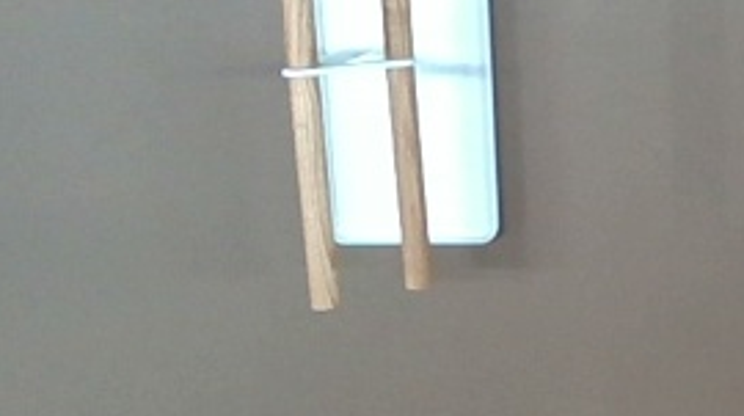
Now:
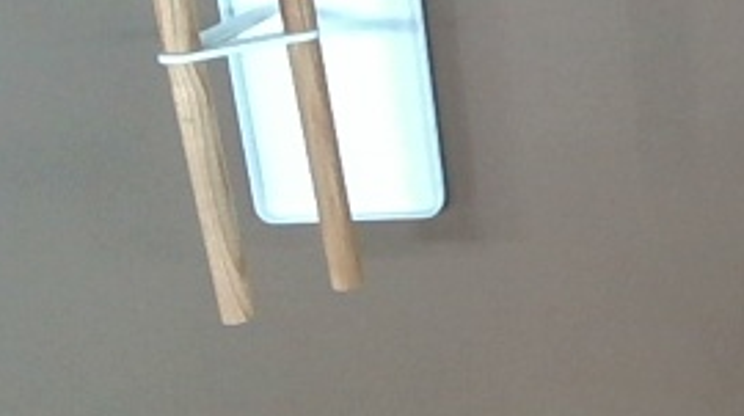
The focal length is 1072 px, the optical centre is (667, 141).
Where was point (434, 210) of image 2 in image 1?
[488, 238]
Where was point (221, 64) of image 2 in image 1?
[319, 91]
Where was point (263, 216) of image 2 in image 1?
[335, 235]
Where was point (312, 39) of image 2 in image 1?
[409, 66]
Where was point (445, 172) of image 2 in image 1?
[500, 204]
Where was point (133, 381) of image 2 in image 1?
[199, 389]
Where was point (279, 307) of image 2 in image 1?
[341, 323]
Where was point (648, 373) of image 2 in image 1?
[673, 397]
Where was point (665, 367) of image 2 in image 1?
[688, 392]
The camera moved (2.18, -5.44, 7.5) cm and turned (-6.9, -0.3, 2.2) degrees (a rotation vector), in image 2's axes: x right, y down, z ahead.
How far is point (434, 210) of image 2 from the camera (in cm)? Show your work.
Same point in image 1: (488, 238)
Lens distortion: small
With the camera's turn undone = (488, 238) rotated by (6.9, 0.3, -2.2) degrees = (496, 115)
Disparity in y = 115 − 210 = -95 px
Pixels from centre = 115 − 141 = -26 px
Depth = (focal length × move down − pixels from centre × move ahead) / disparity = (1072 × (-5.44) − (-26) × 7.5) / (-95) = (-5831.68 − (-195)) / (-95) = -5636.68 / (-95) = 59.3 cm
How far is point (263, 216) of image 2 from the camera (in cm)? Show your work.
Same point in image 1: (335, 235)
Lens distortion: small
With the camera's turn undone = (335, 235) rotated by (6.9, 0.3, -2.2) degrees = (344, 118)
Disparity in y = 118 − 216 = -98 px
Pixels from centre = 118 − 141 = -23 px
Depth = (focal length × move down − pixels from centre × move ahead) / disparity = (1072 × (-5.44) − (-23) × 7.5) / (-98) = (-5831.68 − (-172.5)) / (-98) = -5659.18 / (-98) = 57.7 cm
